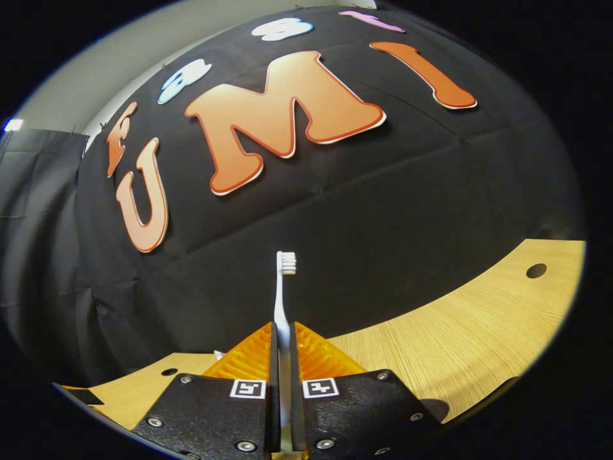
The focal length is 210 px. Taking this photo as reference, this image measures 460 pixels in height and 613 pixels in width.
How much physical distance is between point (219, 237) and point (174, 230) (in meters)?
0.13

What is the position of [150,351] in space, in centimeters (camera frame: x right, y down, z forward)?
(-47.5, 44.0, 39.0)

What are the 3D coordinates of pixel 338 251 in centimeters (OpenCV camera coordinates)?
(5.3, 3.9, 33.0)

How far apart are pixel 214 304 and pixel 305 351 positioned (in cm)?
36.6

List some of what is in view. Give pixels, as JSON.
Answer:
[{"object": "brush", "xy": [280, 306]}]

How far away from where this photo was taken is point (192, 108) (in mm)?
341

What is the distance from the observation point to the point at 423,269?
0.31 meters

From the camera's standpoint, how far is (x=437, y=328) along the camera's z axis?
0.24 meters

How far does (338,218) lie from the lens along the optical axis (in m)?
0.32

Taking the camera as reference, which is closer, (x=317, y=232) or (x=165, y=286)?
(x=317, y=232)

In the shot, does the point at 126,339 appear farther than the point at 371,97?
Yes

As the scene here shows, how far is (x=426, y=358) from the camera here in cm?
17.9

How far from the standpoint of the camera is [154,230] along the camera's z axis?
0.40 metres

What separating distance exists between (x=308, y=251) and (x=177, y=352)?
1.797 ft

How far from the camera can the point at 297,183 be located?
32.5cm

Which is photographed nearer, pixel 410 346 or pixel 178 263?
pixel 410 346

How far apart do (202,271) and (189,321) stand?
0.18 metres

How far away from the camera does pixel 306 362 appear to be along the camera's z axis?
83 millimetres
